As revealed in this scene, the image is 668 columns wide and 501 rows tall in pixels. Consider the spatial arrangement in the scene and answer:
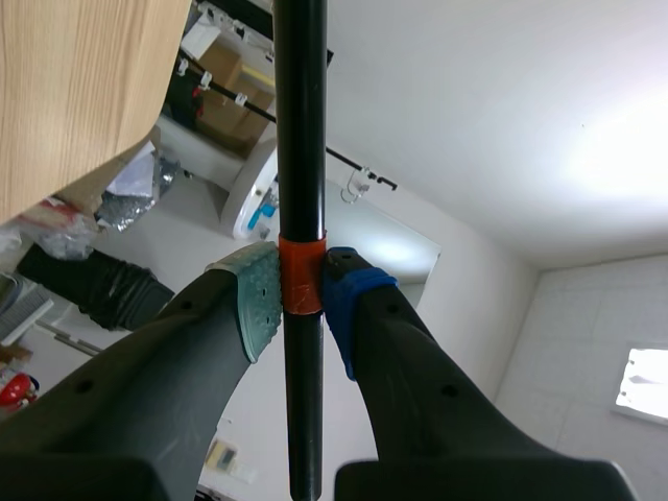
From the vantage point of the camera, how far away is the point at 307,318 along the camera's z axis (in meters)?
0.123

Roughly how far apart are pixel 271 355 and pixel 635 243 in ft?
6.537

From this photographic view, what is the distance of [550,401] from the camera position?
217.3 centimetres

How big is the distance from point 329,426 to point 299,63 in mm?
2451

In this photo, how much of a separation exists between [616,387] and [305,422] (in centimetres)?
225.4

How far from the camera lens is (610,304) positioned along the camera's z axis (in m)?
2.144

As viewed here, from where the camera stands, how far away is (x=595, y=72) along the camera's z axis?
1.330 meters

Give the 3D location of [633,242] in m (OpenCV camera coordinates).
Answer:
(1.490, -0.029, 2.053)

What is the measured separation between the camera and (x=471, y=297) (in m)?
2.641

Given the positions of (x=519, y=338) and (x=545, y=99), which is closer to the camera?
(x=545, y=99)

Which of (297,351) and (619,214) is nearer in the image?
(297,351)

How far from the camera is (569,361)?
2.196 m

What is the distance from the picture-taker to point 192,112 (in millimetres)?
2044

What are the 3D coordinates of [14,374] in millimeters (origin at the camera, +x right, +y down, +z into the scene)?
(-1406, 543, 1734)

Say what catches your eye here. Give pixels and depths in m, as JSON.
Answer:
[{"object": "black rod", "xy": [302, 157], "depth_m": 0.107}]

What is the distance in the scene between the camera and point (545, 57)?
1362 millimetres

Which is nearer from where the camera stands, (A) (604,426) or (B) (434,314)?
(A) (604,426)

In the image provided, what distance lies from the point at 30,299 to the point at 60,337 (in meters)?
0.217
